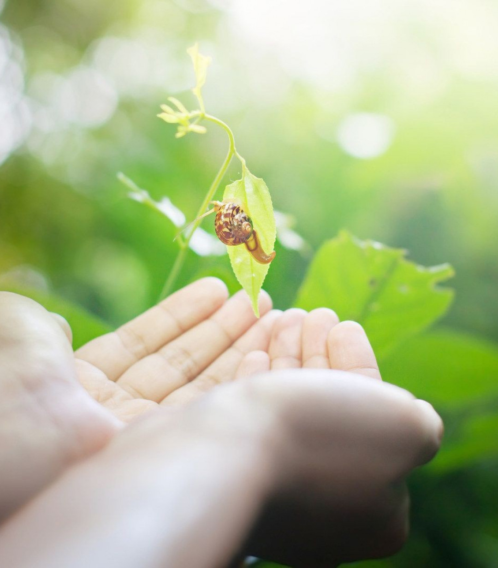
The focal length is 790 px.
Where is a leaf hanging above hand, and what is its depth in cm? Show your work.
Pixel: (263, 227)
Edge pixels: (243, 164), (257, 316)
Span in pixels = sqrt((257 - 243)^2 + (316 - 164)^2) = 153 px
Physical span ≈ 6.6 cm
Distance = focal length * physical span / span in pixels = 790 * 6.6 / 153 = 34.1 cm
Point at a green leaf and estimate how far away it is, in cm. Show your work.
Pixel: (376, 289)
Edge pixels: (309, 269), (446, 310)
Span in pixels = sqrt((446 - 309)^2 + (310 - 269)^2) = 143 px
Physical span ≈ 7.3 cm
Distance = focal length * physical span / span in pixels = 790 * 7.3 / 143 = 40.3 cm
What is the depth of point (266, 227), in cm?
34.2
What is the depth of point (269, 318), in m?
0.40
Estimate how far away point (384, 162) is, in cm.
51.6
